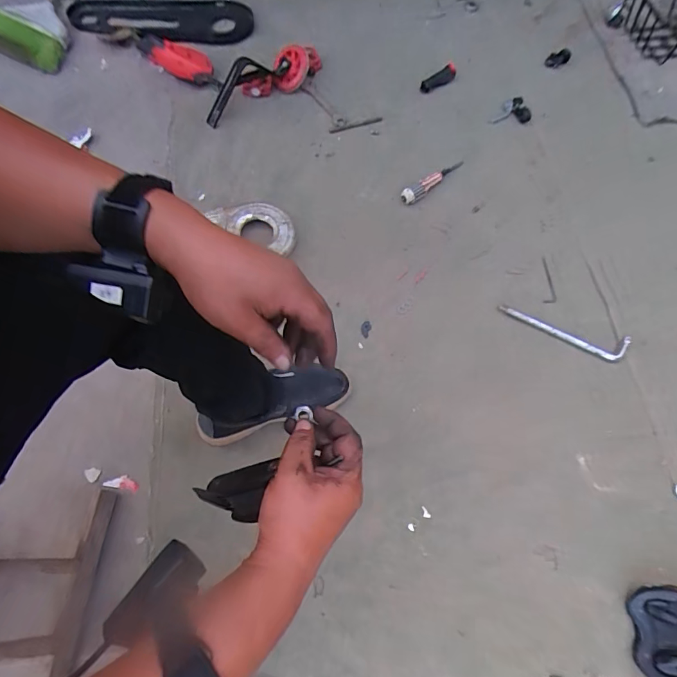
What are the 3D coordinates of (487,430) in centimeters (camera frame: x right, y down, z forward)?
(26.4, 16.3, 77.3)

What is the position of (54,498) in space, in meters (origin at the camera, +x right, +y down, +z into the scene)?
(-0.455, 0.256, 0.701)

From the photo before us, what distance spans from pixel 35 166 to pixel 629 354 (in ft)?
3.033

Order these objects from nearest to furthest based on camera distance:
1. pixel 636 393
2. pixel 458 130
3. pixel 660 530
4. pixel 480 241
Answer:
pixel 660 530, pixel 636 393, pixel 480 241, pixel 458 130

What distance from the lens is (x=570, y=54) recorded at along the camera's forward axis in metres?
1.053

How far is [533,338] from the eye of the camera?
84.0 centimetres

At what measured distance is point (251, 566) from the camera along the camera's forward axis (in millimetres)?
313

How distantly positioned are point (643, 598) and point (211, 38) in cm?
160.7

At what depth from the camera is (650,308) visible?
83.4 cm

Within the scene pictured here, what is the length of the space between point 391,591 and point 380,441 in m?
0.227

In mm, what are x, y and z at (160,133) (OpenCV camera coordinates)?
(-445, -513, 1092)

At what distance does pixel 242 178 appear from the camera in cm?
103.6

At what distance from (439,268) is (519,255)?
161 mm

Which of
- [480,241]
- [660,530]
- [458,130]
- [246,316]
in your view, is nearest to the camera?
[246,316]

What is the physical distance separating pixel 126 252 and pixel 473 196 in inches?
30.97

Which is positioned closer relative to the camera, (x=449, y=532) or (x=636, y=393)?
(x=449, y=532)

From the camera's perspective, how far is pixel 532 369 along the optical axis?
0.817 meters

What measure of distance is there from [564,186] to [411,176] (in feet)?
1.071

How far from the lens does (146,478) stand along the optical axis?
75.6 centimetres

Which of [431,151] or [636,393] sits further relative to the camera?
[431,151]

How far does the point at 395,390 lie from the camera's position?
0.808 meters

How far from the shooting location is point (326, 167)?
1031 mm

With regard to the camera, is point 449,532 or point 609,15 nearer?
point 449,532
